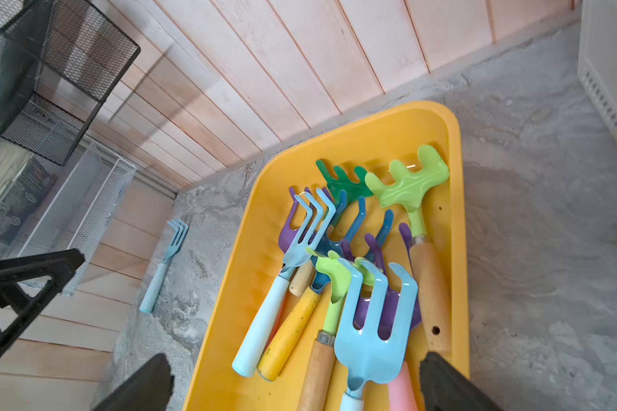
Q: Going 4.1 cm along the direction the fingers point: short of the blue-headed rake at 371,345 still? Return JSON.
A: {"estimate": true}
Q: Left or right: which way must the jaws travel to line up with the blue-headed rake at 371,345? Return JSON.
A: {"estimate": "right"}
